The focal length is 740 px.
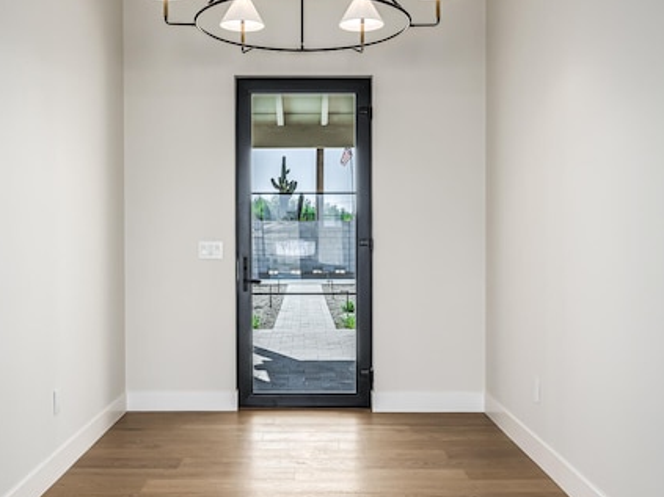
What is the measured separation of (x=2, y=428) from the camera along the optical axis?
282 cm

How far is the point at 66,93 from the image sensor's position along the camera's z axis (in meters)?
3.62

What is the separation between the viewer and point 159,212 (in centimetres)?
486

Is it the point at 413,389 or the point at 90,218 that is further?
the point at 413,389

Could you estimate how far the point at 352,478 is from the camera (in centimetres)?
349

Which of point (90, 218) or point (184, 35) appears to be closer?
point (90, 218)

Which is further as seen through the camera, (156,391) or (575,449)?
(156,391)

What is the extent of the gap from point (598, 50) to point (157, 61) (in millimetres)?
2920

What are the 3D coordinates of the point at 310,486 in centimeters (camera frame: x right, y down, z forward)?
(-10, 108, 336)

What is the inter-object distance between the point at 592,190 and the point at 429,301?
2.05 metres

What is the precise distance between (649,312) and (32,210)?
2.46 meters

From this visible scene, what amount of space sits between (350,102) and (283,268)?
120 centimetres

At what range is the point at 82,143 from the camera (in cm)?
388

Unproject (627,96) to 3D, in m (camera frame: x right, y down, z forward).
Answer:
(1.06, -0.55, 2.71)

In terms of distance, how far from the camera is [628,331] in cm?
271

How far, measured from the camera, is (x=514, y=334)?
423 cm

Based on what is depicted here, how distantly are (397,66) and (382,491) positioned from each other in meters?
2.80

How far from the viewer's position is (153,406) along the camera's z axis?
4866 mm

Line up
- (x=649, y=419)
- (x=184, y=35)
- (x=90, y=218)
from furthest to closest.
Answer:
1. (x=184, y=35)
2. (x=90, y=218)
3. (x=649, y=419)

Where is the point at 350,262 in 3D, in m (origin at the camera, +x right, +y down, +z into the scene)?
(0.12, 0.09, 4.97)

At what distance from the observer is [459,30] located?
4911 millimetres

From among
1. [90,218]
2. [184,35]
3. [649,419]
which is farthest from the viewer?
[184,35]

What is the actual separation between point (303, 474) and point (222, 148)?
2270 mm
